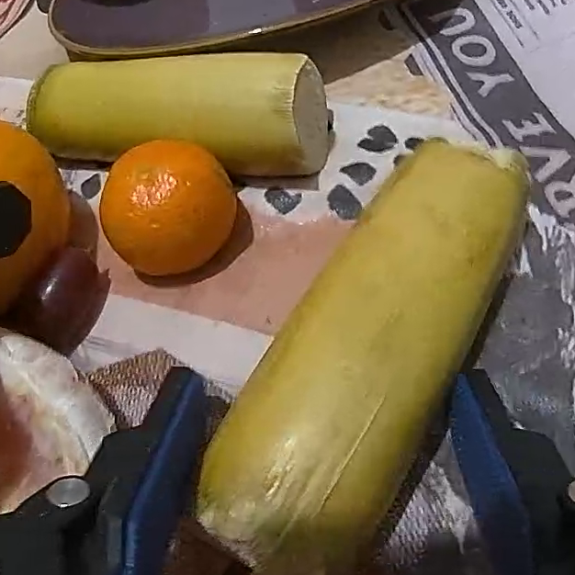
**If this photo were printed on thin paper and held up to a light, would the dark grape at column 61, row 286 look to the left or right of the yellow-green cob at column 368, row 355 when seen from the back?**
right

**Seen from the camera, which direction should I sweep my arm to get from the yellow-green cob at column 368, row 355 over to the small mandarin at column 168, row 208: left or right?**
left

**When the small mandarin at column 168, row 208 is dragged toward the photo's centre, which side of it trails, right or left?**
left

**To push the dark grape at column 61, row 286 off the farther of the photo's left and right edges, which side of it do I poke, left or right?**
left

